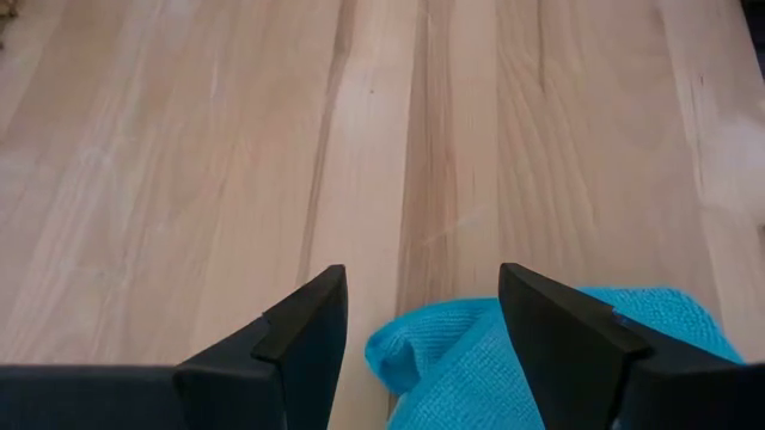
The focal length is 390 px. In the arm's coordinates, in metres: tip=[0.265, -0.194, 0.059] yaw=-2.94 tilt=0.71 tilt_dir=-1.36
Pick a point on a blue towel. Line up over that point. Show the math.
Blue towel: pixel (442, 358)
Where the gripper would land: (409, 316)
Offset right in the image ≈ 0.014 m
Offset up in the image ≈ -0.018 m
Image right, in the arm's axes = (cos(yaw), sin(yaw)) = (cos(-2.94), sin(-2.94)) = (-0.980, -0.200)
Image up, in the arm's axes = (-sin(yaw), cos(yaw)) = (0.200, -0.980)
Move = offset right × image right + offset up × image up = 0.014 × (-0.980, -0.200) + (-0.018) × (0.200, -0.980) = (-0.017, 0.015) m
New position = tip + move = (0.265, -0.194) + (-0.017, 0.015) = (0.248, -0.179) m
Distance to move = √((-0.017)² + 0.015²) = 0.023 m
Already lined up (within 0.02 m)? 0.023 ≥ 0.02, so no
